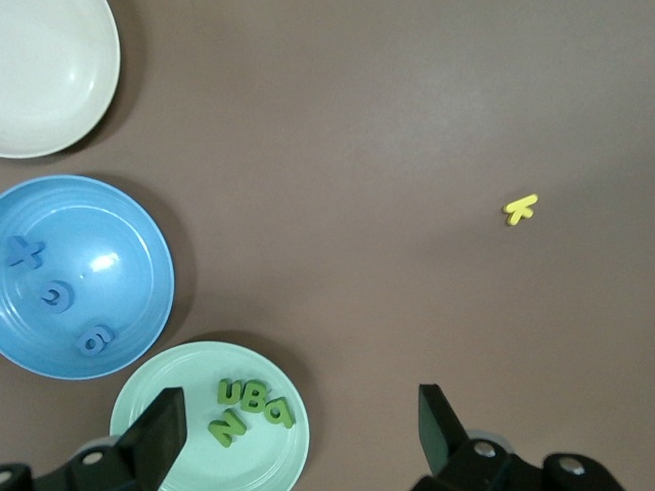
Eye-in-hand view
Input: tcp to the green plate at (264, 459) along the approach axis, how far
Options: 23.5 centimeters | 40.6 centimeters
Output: 23.5 centimeters
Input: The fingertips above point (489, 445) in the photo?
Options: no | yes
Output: yes
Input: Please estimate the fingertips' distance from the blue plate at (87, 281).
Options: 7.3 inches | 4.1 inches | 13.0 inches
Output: 13.0 inches
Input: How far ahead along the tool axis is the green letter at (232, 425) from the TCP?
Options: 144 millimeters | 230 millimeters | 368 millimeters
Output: 230 millimeters
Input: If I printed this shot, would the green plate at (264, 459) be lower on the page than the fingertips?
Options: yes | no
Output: yes
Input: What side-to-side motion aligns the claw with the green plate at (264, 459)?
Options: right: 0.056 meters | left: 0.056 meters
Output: left: 0.056 meters
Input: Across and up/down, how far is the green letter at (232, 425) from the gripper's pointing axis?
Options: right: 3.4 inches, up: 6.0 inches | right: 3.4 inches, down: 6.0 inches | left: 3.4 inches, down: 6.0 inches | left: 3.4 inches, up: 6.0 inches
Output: left: 3.4 inches, down: 6.0 inches
